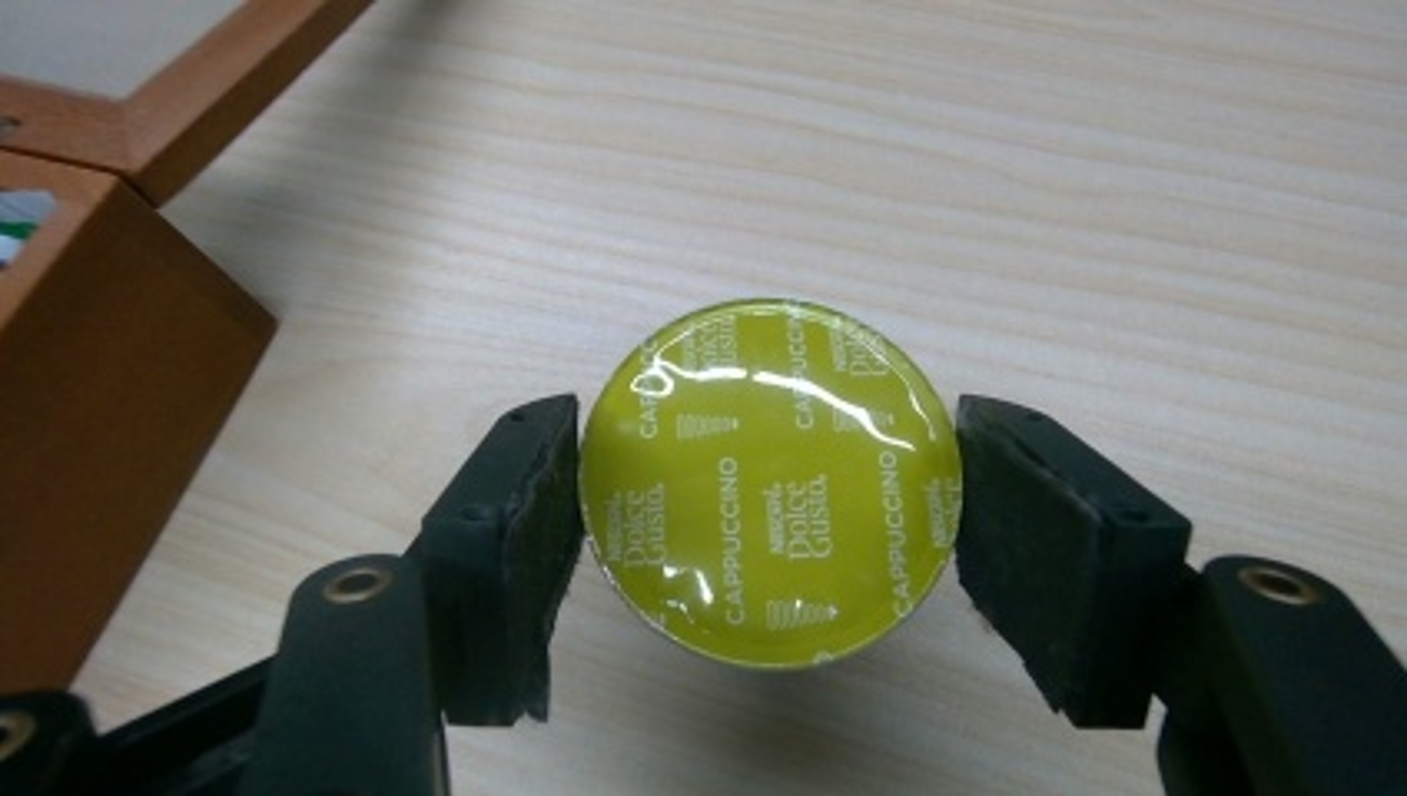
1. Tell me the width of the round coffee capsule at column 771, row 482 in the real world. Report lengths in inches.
Approx. 1.8 in.
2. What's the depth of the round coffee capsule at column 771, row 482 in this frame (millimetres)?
Approx. 86 mm.
